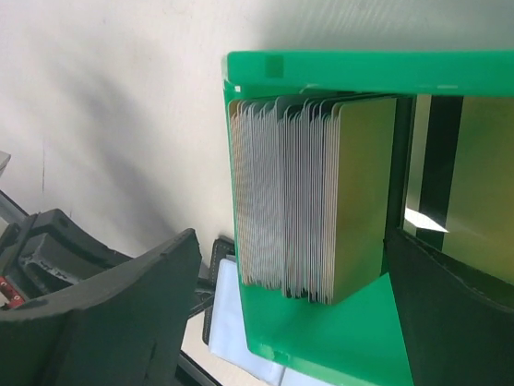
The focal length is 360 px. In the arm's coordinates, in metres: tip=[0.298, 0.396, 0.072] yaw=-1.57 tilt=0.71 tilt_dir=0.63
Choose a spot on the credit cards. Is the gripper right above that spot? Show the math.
Credit cards: at (304, 197)
Where the gripper would land: (287, 231)
Gap right in the image ≈ 0.008 m
Gap up in the image ≈ 0.016 m
Image right, in the arm's axes = (cos(yaw), sin(yaw)) = (cos(-1.57), sin(-1.57)) = (0.001, -1.000)
Image up, in the arm's axes = (-sin(yaw), cos(yaw)) = (1.000, 0.001)
Move = gap right × image right + gap up × image up = 0.008 × (0.001, -1.000) + 0.016 × (1.000, 0.001) = (0.016, -0.008) m
New position = tip + move = (0.298, 0.396) + (0.016, -0.008) = (0.314, 0.388) m
Distance to move = √(0.016² + (-0.008)²) = 0.018 m
Lined up (within 0.02 m)? 0.018 < 0.02, so yes
